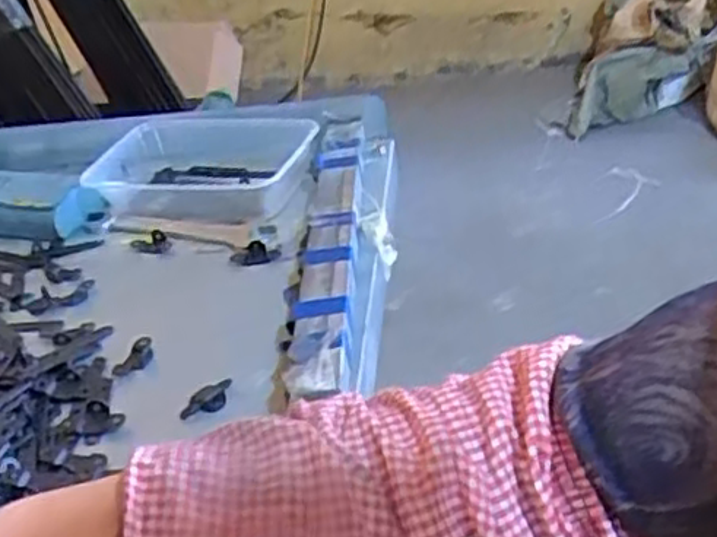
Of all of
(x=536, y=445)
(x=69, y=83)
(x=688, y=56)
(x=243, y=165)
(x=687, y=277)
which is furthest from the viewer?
(x=688, y=56)

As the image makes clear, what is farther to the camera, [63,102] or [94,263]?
[63,102]

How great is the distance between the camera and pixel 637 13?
2.508 meters

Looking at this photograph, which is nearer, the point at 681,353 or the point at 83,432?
the point at 681,353

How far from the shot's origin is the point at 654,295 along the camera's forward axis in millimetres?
2024

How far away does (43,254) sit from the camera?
0.655 metres

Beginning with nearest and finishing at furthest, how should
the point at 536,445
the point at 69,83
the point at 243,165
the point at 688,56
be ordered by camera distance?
the point at 536,445 < the point at 243,165 < the point at 69,83 < the point at 688,56

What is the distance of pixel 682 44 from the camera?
2541 millimetres

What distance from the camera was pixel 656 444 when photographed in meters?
0.307

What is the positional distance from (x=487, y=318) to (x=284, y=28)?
1.352 m

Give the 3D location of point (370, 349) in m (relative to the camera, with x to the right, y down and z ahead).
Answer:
(0.007, 0.049, 0.538)

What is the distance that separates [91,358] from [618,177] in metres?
1.997

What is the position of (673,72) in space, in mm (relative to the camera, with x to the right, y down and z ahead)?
(915, -570, 2550)

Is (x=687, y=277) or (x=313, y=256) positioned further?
(x=687, y=277)

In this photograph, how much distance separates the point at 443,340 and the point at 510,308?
0.183 metres

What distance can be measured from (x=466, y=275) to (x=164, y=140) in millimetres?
1267

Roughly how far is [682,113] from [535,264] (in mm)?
851

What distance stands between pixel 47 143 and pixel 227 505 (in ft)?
1.712

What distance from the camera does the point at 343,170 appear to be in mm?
661

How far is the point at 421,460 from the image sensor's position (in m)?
0.337

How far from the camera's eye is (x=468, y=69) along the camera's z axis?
285.8cm

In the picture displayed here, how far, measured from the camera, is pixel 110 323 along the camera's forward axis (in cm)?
57.1

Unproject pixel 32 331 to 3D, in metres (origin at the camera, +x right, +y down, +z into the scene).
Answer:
(-0.204, 0.040, 0.571)
